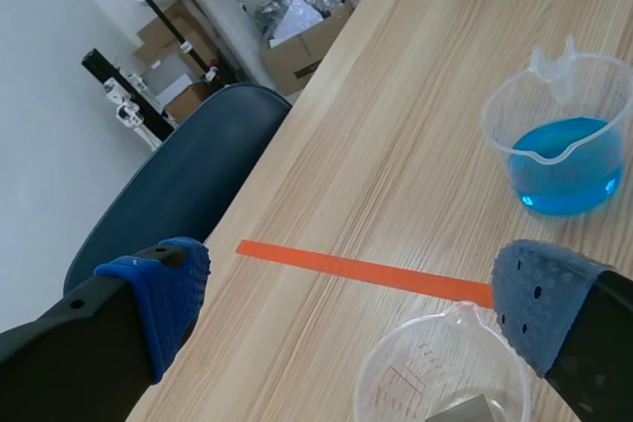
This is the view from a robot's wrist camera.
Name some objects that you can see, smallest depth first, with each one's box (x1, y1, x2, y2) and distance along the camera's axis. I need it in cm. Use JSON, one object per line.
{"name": "orange strip", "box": [237, 240, 494, 308], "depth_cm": 36.4}
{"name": "dark blue chair", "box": [64, 84, 291, 294], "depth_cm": 64.8}
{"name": "cardboard box", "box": [165, 82, 210, 124], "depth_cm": 213.8}
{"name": "cardboard box", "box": [260, 5, 352, 95], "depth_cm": 217.6}
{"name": "cardboard box", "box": [135, 2, 219, 76], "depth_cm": 224.6}

